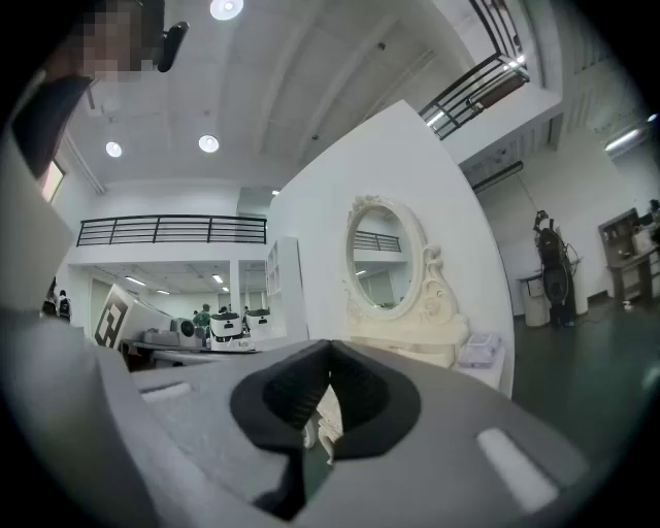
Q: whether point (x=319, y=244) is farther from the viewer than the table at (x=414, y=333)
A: yes
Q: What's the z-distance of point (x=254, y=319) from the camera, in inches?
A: I'd say 100.9 inches.
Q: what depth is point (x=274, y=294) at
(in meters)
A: Depth: 1.941 meters.
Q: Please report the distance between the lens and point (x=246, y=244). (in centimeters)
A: It's roughly 353.0 centimeters from the lens.
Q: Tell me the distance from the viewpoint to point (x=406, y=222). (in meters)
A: Looks like 0.640 meters.
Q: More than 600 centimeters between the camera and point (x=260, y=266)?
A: no
